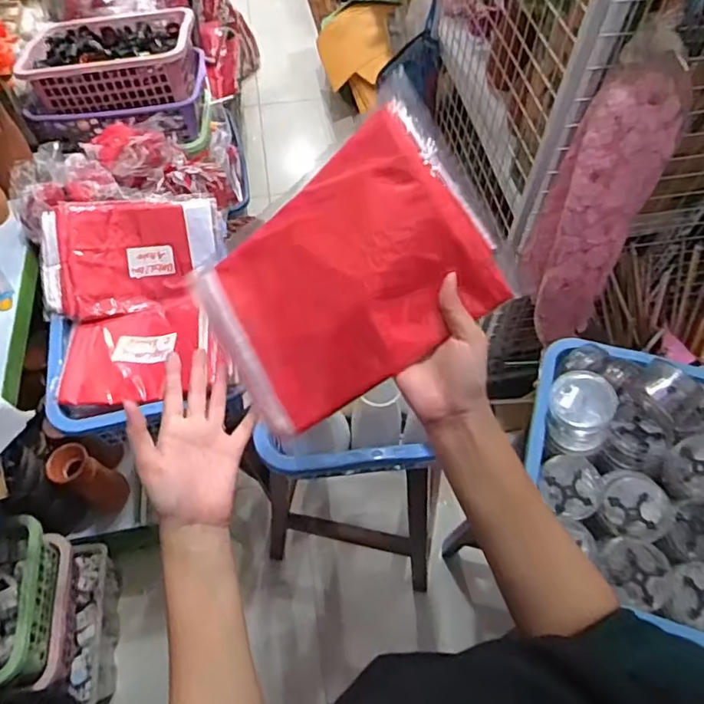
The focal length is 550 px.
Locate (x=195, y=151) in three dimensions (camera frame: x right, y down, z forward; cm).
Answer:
(-43.3, -55.3, 151.5)

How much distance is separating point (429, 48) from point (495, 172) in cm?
53.6

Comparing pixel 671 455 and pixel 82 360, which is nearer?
pixel 671 455

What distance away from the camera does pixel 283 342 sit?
490 mm

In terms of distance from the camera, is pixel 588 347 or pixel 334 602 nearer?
pixel 588 347

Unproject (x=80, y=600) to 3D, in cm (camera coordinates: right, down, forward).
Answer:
(-64.7, 59.4, 131.0)

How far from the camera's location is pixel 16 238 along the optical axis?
4.155ft

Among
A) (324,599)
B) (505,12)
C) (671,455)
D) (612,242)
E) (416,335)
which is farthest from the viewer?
(324,599)

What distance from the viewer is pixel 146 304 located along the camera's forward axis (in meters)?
0.978

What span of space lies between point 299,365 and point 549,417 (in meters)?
0.501

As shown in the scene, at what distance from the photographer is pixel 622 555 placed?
29.35 inches

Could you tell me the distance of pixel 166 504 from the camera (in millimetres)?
440

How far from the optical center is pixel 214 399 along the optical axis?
0.519 metres

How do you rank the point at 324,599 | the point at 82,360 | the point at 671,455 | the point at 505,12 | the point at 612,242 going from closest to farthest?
1. the point at 671,455
2. the point at 82,360
3. the point at 612,242
4. the point at 505,12
5. the point at 324,599

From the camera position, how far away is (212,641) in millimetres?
439

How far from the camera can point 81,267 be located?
940 mm

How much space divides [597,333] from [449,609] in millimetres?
777

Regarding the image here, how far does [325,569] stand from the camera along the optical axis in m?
1.481

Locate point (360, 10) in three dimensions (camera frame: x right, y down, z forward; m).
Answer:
(0.036, -1.402, 2.254)

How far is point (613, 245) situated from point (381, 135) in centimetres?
73.1

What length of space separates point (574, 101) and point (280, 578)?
1.298 m

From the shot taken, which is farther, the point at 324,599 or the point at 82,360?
the point at 324,599

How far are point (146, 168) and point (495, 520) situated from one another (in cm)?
121.2
